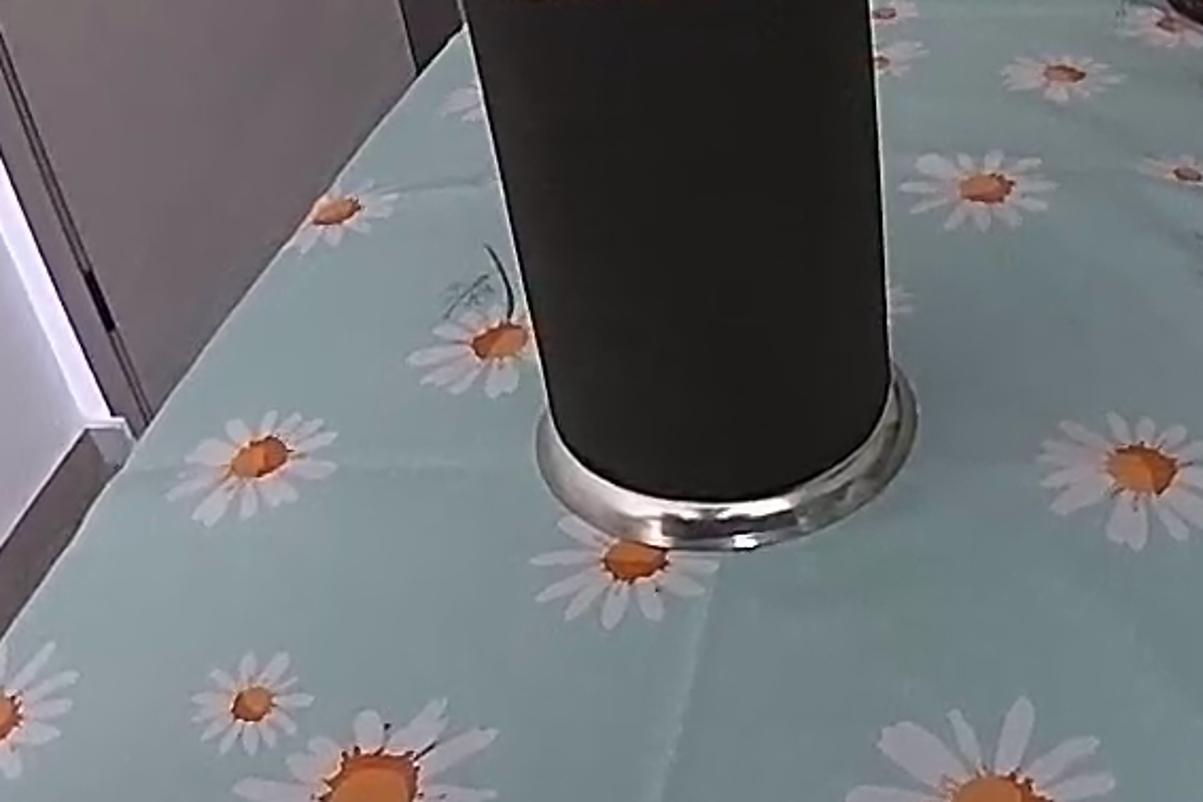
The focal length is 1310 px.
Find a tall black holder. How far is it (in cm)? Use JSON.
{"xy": [688, 143], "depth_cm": 30.7}
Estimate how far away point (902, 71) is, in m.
0.622
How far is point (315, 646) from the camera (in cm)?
37.5
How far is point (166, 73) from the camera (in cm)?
158.8
